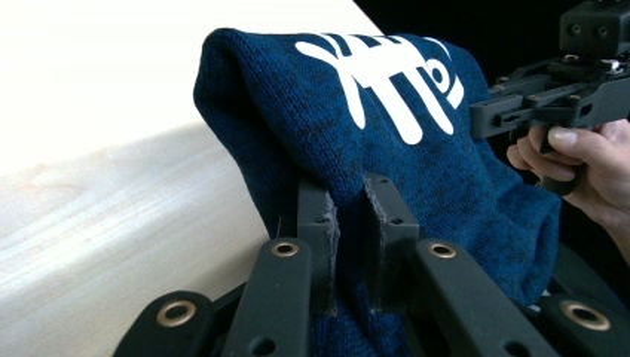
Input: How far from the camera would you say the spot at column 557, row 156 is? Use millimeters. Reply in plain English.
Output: It's about 264 millimetres away.
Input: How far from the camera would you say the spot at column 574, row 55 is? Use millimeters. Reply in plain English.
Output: It's about 254 millimetres away.
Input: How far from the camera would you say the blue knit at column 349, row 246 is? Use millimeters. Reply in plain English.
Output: It's about 95 millimetres away.
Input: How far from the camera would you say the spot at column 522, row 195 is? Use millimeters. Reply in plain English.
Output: It's about 210 millimetres away.
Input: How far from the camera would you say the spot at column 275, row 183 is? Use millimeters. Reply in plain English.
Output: It's about 100 millimetres away.
